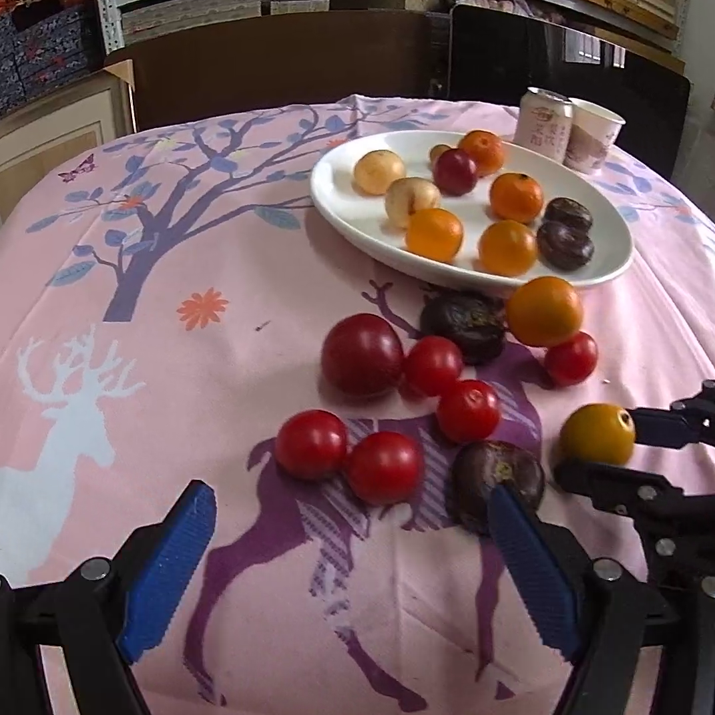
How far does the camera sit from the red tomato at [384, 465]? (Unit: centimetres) about 15.5 centimetres
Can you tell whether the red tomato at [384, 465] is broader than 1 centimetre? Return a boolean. true
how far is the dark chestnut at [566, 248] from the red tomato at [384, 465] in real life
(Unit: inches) about 7.9 inches
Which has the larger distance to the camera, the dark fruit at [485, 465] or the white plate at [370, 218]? the white plate
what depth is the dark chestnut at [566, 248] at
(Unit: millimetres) about 243 millimetres
